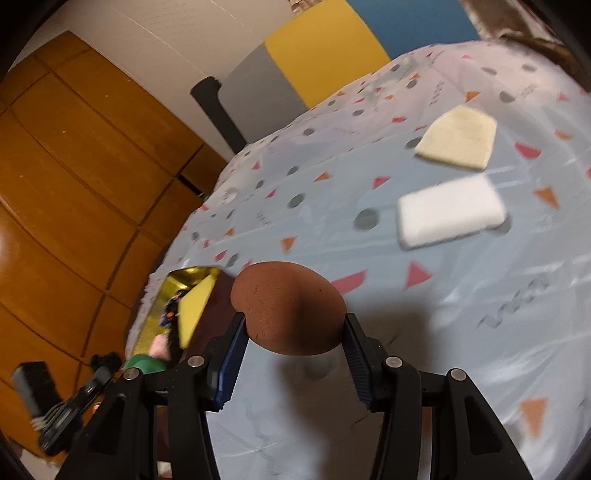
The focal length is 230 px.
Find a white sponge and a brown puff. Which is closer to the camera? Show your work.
White sponge: at (466, 205), depth ≈ 14.4 cm
Brown puff: at (294, 310), depth ≈ 10.1 cm
Compare the depths: 10.1 < 14.4
Answer: brown puff
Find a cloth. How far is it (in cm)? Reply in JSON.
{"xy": [286, 211], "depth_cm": 35.0}
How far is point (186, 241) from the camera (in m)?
0.652
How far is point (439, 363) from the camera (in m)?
0.119
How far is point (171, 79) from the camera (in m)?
0.936
